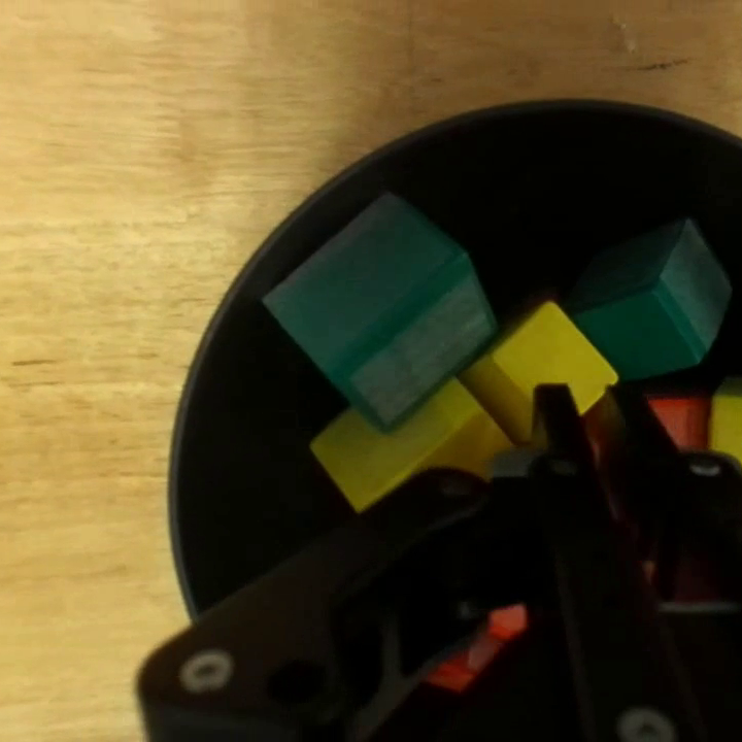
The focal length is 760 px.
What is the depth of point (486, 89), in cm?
21.3
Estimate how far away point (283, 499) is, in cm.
19.2
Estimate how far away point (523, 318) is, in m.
0.192
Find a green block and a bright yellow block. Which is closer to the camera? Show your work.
Green block: at (380, 307), depth ≈ 16.3 cm
Bright yellow block: at (540, 353), depth ≈ 18.9 cm
Compare the depths: 16.3 < 18.9
Answer: green block
